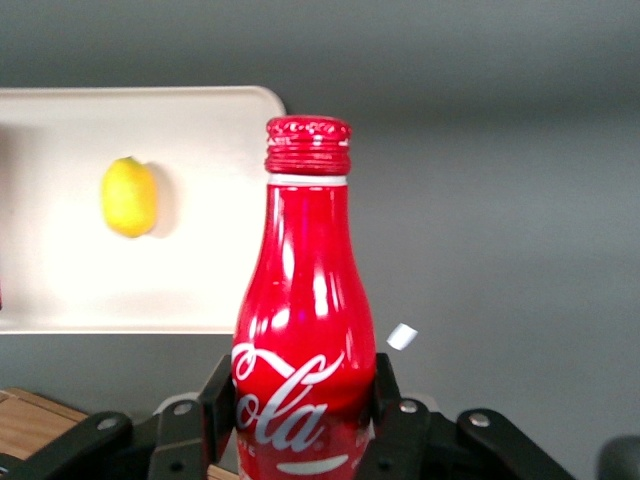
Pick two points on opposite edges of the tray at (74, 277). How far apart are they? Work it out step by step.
Actual size: about 26.9 cm
Opposite edges: (141, 88), (141, 332)
Apparent size = 332 - 88 = 244 px
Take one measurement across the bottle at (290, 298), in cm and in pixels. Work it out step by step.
Actual size: about 3.9 cm
Opposite edges: (244, 298), (366, 298)
Apparent size = 366 - 244 = 122 px
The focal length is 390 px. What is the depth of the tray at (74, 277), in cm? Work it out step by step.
Distance from the camera = focal length * actual size / apparent size = 390 * 26.9 / 244 = 43.0 cm
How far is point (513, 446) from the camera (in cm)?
8.8
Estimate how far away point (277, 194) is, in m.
0.116
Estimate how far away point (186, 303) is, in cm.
43.0
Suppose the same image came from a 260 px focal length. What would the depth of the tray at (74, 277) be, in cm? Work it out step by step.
Distance from the camera = focal length * actual size / apparent size = 260 * 26.9 / 244 = 28.7 cm
